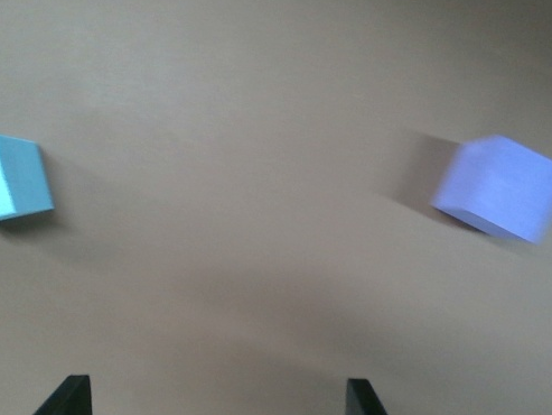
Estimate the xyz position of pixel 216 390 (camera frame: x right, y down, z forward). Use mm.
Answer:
(-54, 167, 384)

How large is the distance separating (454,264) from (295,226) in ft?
0.478

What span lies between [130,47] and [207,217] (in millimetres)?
160

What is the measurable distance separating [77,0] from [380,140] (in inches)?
11.30

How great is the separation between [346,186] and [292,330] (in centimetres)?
13.6

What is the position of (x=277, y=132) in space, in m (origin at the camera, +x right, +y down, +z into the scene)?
(0.000, -0.064, 0.381)

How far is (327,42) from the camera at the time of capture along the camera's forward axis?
1.249 feet

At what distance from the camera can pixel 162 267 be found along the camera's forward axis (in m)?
0.379

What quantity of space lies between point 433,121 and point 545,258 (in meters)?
0.159

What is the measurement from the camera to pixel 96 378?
378 mm

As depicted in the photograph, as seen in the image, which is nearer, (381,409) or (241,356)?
(381,409)

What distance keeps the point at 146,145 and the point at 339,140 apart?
16.9 centimetres

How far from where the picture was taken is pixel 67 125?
37.1cm

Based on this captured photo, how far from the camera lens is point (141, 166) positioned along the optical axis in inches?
14.77

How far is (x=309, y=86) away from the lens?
0.381 metres

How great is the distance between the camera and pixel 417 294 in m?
0.390

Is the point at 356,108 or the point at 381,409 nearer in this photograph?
the point at 381,409

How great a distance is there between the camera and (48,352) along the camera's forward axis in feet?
1.231

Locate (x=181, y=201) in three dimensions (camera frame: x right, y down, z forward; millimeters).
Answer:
(-83, -5, 378)

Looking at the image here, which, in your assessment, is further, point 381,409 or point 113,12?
point 113,12

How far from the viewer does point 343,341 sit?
1.275ft
